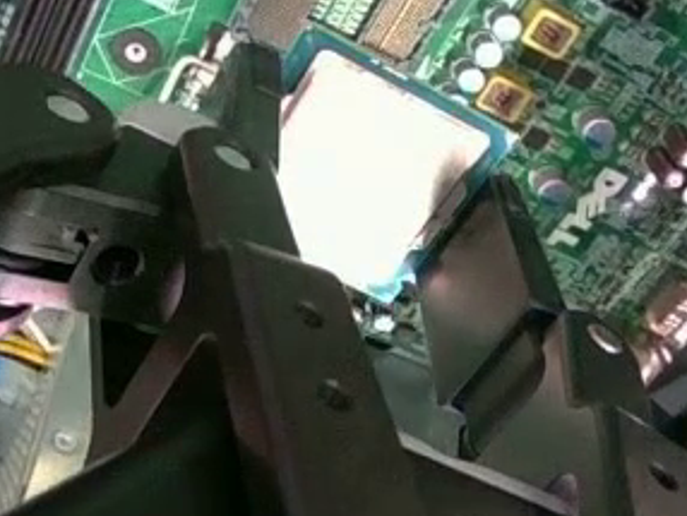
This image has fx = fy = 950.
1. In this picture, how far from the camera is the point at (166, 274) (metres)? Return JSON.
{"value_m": 0.109}
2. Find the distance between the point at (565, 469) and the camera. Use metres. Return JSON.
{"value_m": 0.102}
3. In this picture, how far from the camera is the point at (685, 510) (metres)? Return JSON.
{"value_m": 0.094}
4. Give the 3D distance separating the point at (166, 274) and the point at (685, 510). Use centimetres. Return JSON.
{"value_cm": 6.0}
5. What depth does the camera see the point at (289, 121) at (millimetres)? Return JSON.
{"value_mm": 144}
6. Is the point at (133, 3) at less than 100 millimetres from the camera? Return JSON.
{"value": false}
